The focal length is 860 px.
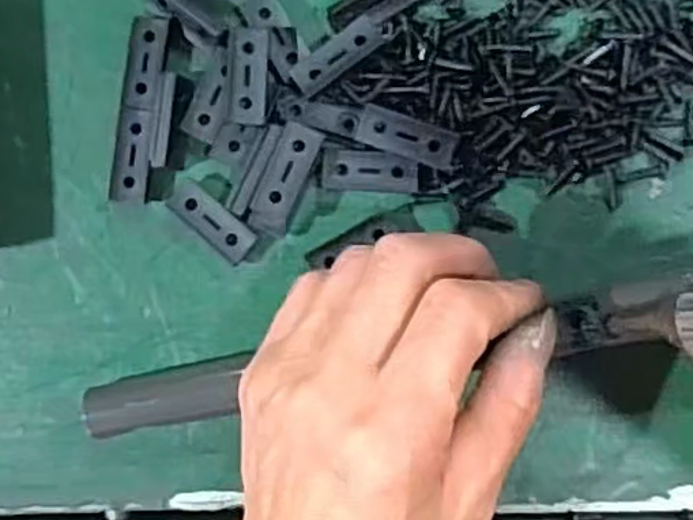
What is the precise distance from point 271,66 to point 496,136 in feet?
0.28

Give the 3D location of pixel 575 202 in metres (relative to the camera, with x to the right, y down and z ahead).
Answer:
(0.081, -0.021, 0.311)

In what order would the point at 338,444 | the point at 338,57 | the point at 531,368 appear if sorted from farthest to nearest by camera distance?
1. the point at 338,57
2. the point at 531,368
3. the point at 338,444

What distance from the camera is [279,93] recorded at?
0.31 m

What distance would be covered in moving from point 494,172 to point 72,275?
16.2 centimetres

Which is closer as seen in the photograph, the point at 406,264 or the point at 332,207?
the point at 406,264

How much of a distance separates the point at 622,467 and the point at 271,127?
0.554 ft

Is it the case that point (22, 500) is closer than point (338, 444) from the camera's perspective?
No

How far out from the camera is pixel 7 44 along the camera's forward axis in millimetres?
324

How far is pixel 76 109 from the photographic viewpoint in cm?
32.1

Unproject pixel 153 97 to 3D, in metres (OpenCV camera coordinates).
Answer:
(-0.072, -0.061, 0.311)

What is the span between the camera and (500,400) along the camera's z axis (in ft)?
0.82

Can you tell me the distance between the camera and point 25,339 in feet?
1.05

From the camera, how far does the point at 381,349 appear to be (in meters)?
0.24

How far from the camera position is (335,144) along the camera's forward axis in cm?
30.4

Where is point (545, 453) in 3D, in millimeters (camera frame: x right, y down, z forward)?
(68, 66, 308)

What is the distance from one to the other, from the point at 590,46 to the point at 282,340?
153 mm

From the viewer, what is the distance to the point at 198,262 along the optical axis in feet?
1.04

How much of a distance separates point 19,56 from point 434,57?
16.1 centimetres

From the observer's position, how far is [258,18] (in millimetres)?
309

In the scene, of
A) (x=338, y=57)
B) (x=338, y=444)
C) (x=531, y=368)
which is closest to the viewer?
(x=338, y=444)

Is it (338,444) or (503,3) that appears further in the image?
(503,3)

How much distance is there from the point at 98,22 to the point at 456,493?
0.21 meters
